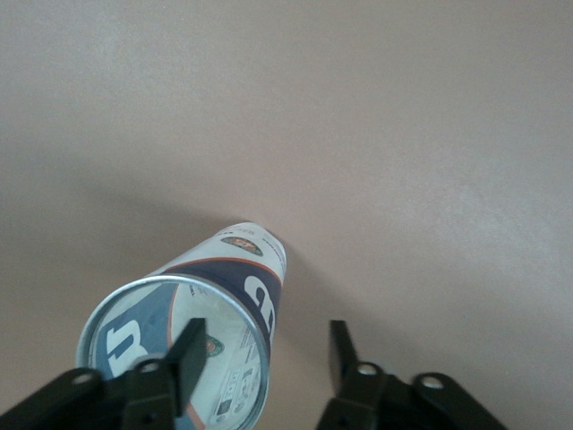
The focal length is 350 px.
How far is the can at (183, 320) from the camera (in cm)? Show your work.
Physical span ≈ 7.5 cm
Edges: (95, 308), (273, 334)
Apparent span = √((273 − 95)² + (334 − 308)²) = 180 px
Depth = focal length × physical span / apparent span = 350 × 7.5 / 180 = 14.6 cm
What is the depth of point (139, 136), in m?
0.33
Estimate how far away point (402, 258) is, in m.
0.33
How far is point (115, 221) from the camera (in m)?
0.34
